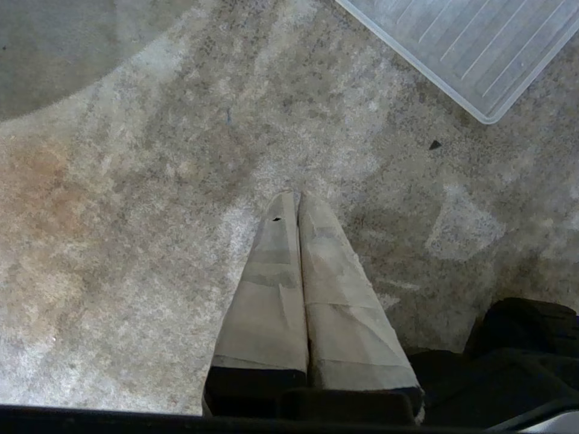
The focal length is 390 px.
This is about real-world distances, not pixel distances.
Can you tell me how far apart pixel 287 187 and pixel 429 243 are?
0.198m

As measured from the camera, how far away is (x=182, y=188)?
1.582ft

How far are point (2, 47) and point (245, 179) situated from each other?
32.7cm

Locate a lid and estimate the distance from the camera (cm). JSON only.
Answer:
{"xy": [475, 48], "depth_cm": 46.3}

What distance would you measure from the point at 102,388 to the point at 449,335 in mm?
496

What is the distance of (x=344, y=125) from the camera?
1.564 feet

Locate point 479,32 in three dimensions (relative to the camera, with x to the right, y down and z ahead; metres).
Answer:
(0.213, -0.208, 0.460)

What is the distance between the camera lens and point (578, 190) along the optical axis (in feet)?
1.674

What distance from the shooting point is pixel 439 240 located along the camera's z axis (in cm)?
51.5

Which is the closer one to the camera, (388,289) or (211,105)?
(211,105)

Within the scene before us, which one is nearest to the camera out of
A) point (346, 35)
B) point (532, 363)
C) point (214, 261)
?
point (532, 363)

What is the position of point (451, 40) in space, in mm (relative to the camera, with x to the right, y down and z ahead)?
(182, -201, 460)

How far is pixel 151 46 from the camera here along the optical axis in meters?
0.444

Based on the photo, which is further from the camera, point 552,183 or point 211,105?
point 552,183

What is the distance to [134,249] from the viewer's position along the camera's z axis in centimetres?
49.6

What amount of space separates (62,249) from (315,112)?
371 mm

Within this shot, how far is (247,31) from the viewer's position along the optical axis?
44.7cm

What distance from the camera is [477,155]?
49.4 cm
